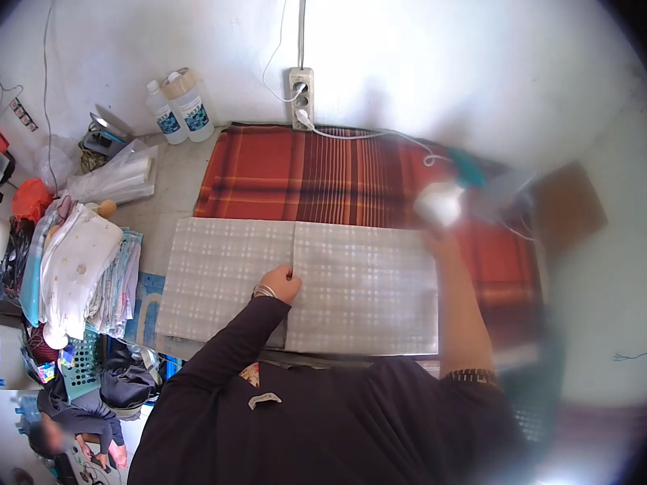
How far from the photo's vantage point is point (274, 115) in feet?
2.122

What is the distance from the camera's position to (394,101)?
23.08 inches

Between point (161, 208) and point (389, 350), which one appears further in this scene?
point (161, 208)

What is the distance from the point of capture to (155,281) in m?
0.499

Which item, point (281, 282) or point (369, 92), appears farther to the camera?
point (369, 92)

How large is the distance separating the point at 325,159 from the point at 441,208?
1.047ft

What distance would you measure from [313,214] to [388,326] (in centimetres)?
29.8

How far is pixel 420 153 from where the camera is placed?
2.194 feet

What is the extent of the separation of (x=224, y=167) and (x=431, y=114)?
0.600 metres

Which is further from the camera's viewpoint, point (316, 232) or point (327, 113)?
point (327, 113)

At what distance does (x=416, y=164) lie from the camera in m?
0.652

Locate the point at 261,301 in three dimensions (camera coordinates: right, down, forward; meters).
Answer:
(-0.104, 0.100, 0.401)

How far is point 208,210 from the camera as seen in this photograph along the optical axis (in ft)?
1.852

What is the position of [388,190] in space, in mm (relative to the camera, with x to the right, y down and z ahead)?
(167, -135, 617)

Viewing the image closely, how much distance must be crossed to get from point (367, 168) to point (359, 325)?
0.397 meters

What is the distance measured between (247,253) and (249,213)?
106mm

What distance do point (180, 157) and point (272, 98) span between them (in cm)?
32.6

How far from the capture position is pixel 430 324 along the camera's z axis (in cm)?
48.2

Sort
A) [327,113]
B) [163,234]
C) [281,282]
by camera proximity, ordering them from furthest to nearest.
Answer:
[327,113] → [163,234] → [281,282]

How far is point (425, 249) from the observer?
1.754ft

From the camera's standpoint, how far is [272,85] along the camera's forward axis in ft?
1.810

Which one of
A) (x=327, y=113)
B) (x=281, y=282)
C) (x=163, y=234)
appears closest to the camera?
(x=281, y=282)

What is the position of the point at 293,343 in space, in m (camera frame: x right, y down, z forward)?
(-0.057, 0.196, 0.451)
